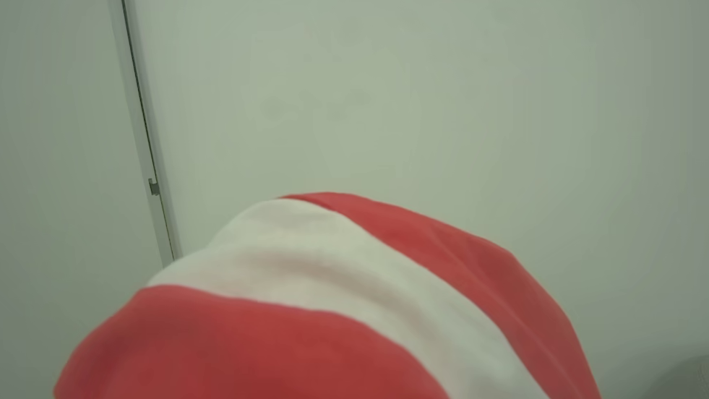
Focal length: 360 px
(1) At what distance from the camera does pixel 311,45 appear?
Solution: 56.9 cm
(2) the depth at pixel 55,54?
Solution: 60.4 cm
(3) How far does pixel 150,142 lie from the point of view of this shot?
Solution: 76.6 cm
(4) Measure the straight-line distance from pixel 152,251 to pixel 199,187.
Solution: 18.6 cm
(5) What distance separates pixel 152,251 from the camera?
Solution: 76.5 cm
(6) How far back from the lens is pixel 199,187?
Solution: 75.1 cm
